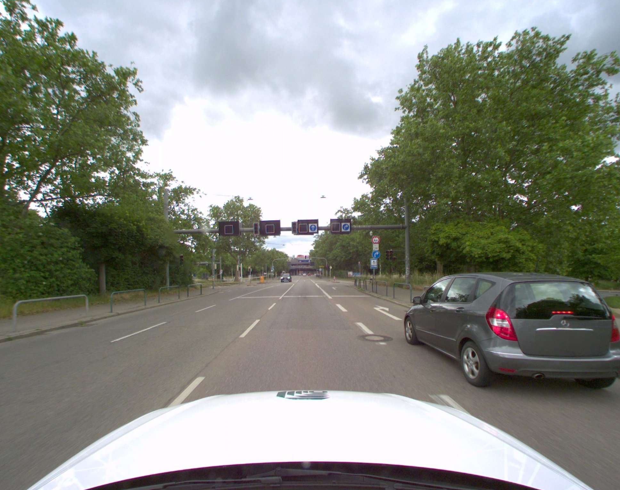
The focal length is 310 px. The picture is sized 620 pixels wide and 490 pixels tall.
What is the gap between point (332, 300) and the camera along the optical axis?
17.9 m

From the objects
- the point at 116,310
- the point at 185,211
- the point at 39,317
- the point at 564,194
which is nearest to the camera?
the point at 39,317

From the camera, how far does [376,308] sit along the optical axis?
13.4 meters

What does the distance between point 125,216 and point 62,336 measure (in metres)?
12.6

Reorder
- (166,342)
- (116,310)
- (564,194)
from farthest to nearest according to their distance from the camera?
(564,194) → (116,310) → (166,342)

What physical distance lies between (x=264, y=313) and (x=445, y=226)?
12.8m

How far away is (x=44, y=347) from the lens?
265 inches

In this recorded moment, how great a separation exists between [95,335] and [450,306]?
8812 millimetres

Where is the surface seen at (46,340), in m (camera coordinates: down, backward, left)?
(2.46, -7.66, 6.87)

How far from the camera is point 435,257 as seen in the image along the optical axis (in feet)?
67.2

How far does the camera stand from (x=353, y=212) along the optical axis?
38.2m

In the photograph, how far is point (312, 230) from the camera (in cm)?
2713

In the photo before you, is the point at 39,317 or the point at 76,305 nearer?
the point at 39,317

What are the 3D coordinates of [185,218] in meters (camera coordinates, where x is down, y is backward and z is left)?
(-2.74, -33.53, 13.46)

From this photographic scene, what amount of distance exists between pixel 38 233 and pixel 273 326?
1351cm

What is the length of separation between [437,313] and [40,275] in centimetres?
1701

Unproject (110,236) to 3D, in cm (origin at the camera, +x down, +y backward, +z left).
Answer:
(-45, -1747, 1142)

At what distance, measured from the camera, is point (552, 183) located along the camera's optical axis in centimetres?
1647

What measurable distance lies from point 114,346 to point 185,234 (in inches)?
979

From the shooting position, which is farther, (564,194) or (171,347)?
(564,194)

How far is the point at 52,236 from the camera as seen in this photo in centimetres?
1474

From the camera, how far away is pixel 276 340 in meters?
6.95

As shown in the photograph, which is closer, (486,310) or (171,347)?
(486,310)
